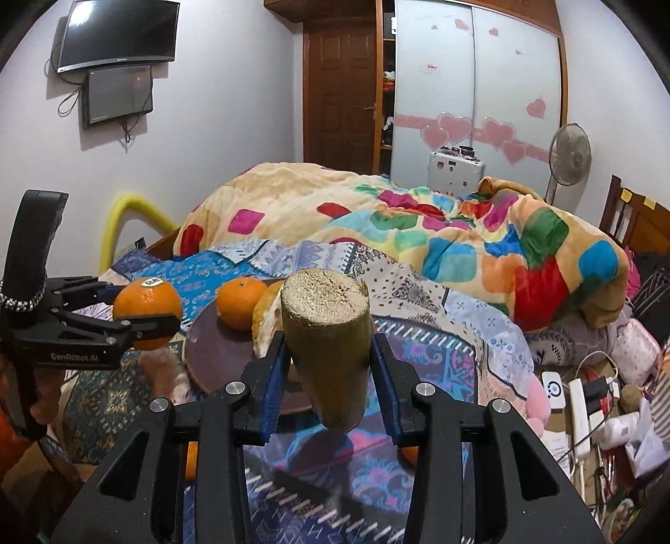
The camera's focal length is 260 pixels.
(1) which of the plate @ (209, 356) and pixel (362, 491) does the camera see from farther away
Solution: the plate @ (209, 356)
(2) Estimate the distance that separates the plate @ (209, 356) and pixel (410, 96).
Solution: ~207.8 centimetres
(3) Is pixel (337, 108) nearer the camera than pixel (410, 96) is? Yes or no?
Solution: no
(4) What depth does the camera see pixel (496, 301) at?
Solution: ~41.9 centimetres
